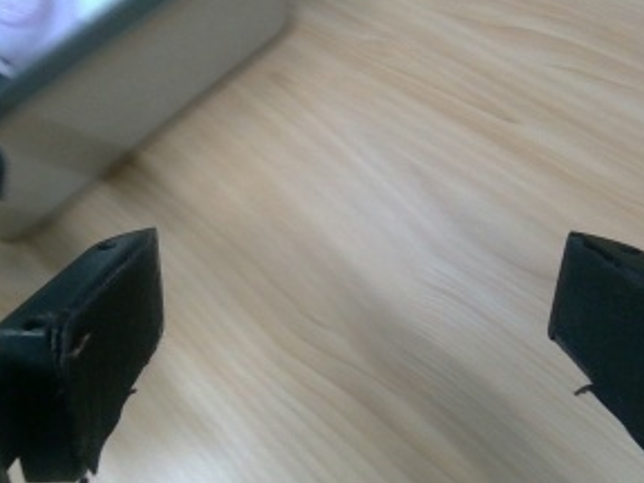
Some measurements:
camera-nearest of pixel <36, 352> and the white-and-lilac glove near <25, 1>: Pixel <36, 352>
camera-nearest of pixel <137, 329> and pixel <90, 79>: Pixel <137, 329>
camera-nearest of pixel <61, 128> and pixel <452, 50>: Pixel <61, 128>
distance camera to the tray near <137, 90>: 26.7 centimetres
sensor-to-pixel <336, 298> distance: 23.9 centimetres
depth to pixel <300, 314>: 23.8 centimetres
